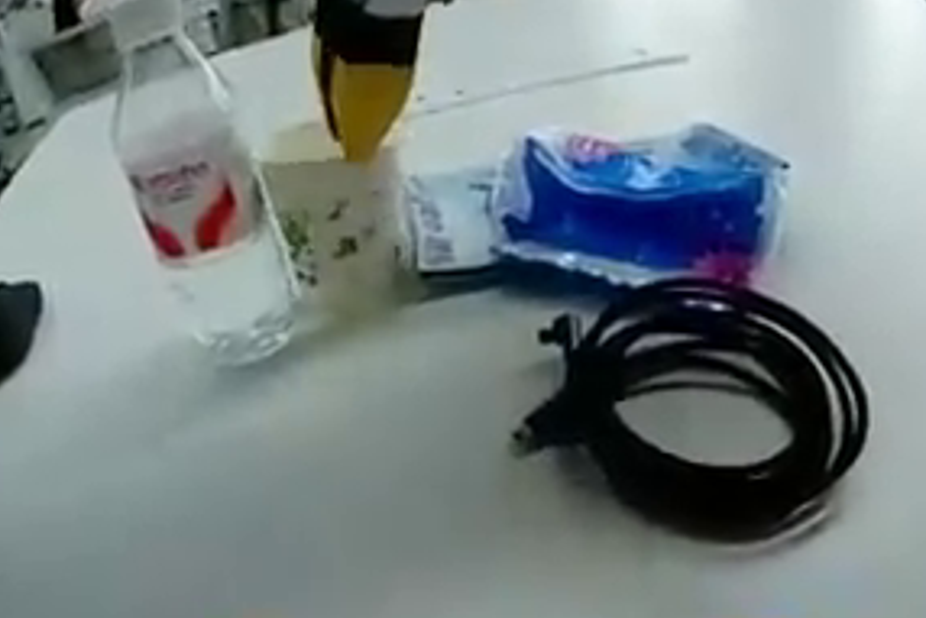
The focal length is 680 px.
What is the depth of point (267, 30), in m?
2.554
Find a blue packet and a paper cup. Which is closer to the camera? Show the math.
Blue packet: at (620, 211), depth ≈ 32.2 cm
Paper cup: at (341, 205), depth ≈ 28.5 cm
Comparison: 28.5 < 32.2
Closer to the camera: paper cup
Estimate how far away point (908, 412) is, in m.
0.238
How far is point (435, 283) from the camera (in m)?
0.344
